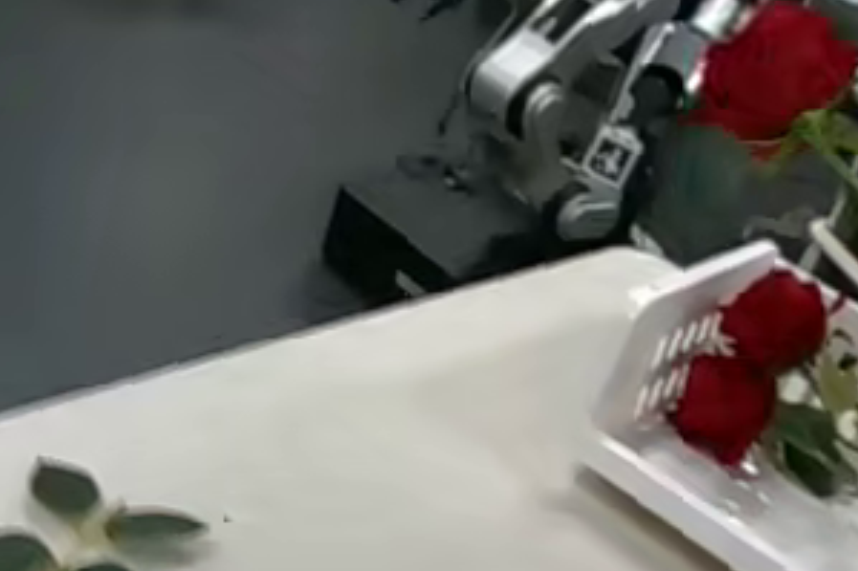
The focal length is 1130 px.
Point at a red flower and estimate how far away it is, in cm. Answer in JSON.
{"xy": [776, 322], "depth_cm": 76.2}
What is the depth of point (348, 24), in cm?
427.7
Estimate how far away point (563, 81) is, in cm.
221.4
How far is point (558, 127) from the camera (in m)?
2.262
